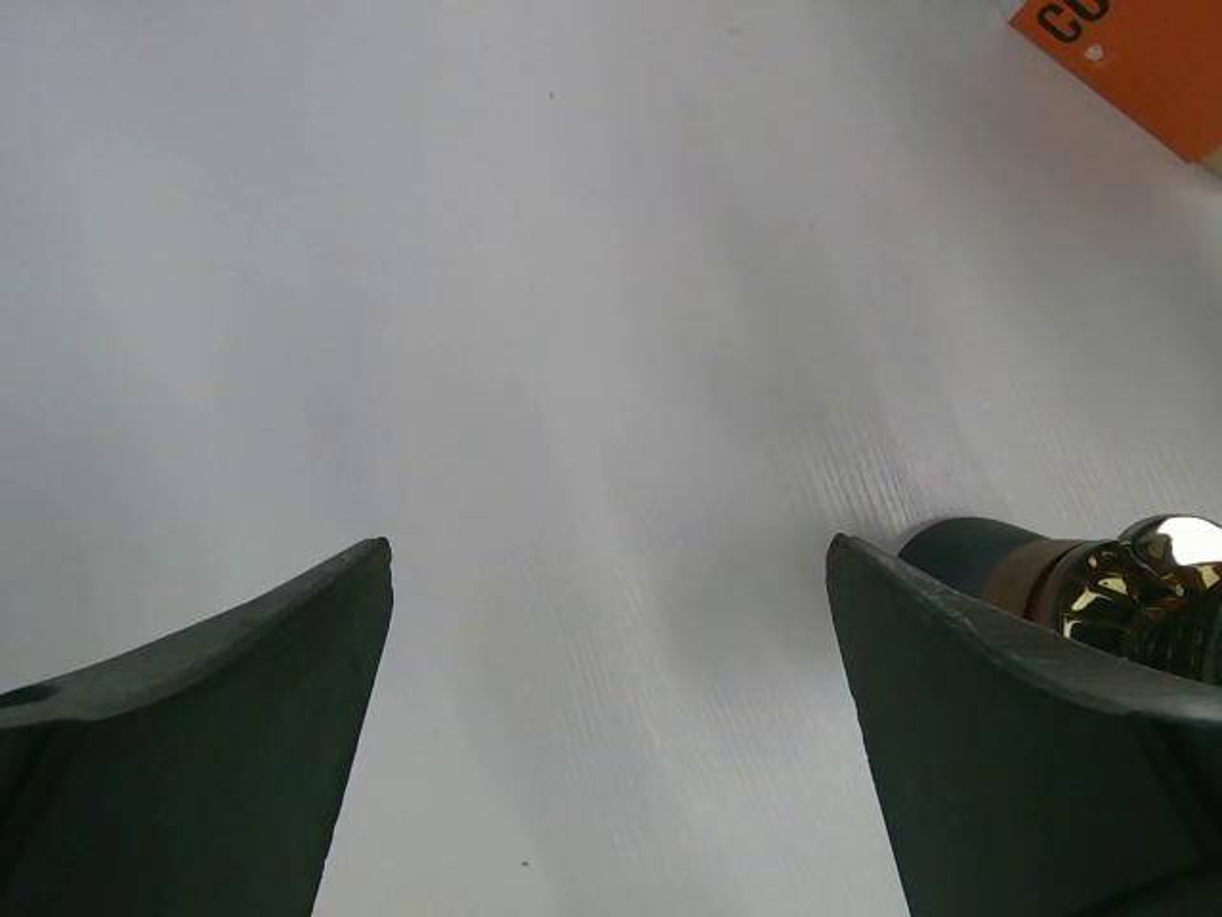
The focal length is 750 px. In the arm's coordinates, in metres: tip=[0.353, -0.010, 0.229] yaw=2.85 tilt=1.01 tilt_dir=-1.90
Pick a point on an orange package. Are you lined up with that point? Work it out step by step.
Orange package: at (1148, 56)
Going straight down, the gripper lands at: (590, 556)
Gap right in the image ≈ 0.286 m
Gap up in the image ≈ 0.250 m
Image right, in the arm's axes = (cos(yaw), sin(yaw)) = (cos(2.85), sin(2.85)) = (-0.958, 0.287)
Image up, in the arm's axes = (-sin(yaw), cos(yaw)) = (-0.287, -0.958)
Move = gap right × image right + gap up × image up = 0.286 × (-0.958, 0.287) + 0.250 × (-0.287, -0.958) = (-0.346, -0.157) m
Goal = tip + move = (0.353, -0.010) + (-0.346, -0.157) = (0.007, -0.167) m
Length of the move = √((-0.346)² + (-0.157)²) = 0.380 m
Lined up (within 0.02 m)? 0.380 ≥ 0.02, so no
